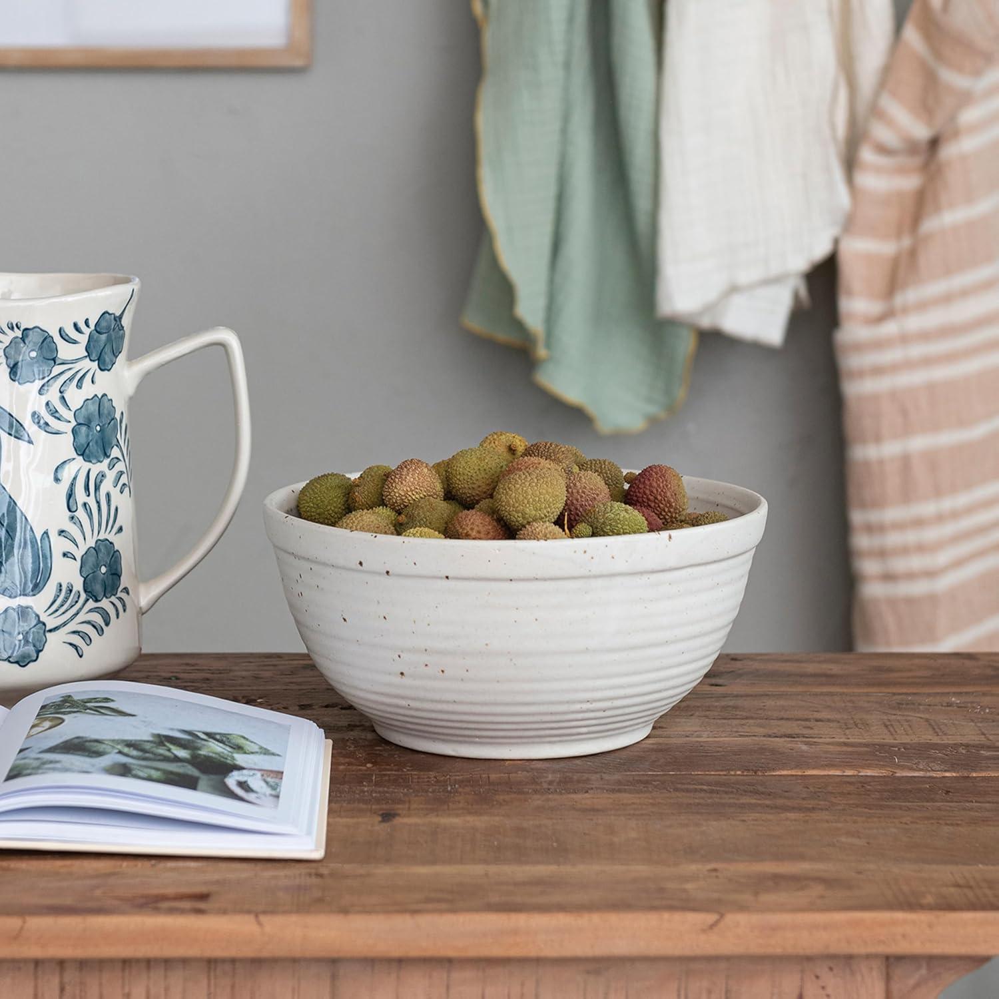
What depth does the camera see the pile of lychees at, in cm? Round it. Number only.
93

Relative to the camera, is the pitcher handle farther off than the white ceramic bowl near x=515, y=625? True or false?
True

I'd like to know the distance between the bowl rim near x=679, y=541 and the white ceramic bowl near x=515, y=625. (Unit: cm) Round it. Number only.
9

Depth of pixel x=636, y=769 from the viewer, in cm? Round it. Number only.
95

